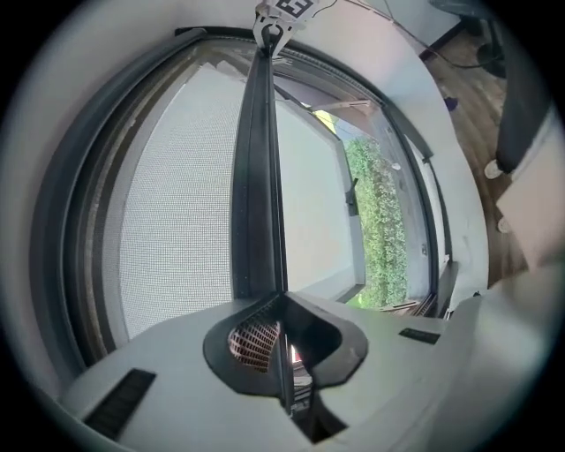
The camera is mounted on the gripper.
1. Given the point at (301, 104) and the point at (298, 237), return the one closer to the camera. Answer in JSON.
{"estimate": "point at (298, 237)"}
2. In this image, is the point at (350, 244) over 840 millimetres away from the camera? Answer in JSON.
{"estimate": false}
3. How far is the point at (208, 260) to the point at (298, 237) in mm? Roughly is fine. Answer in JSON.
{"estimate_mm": 232}
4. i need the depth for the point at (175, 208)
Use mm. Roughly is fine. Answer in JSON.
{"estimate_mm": 191}
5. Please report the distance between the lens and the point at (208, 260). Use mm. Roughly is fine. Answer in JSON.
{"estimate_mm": 210}
